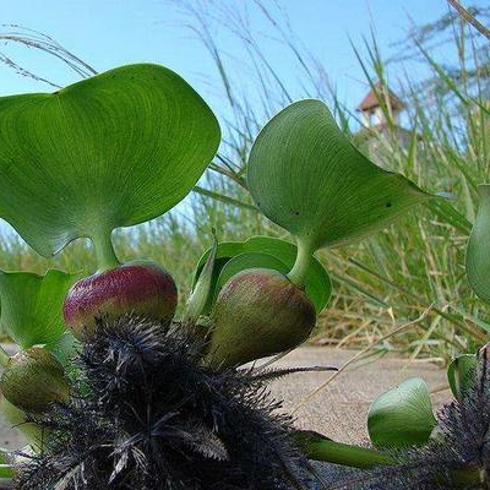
camera-to-plant stem at (x=366, y=457) distance	40.5 cm.
camera depth of the green leaf at (x=87, y=154)	39.6 cm.
distance from camera to point (x=177, y=97)	39.0 cm.
the reddish plant bud at (x=120, y=297) observed depth	39.0 cm.
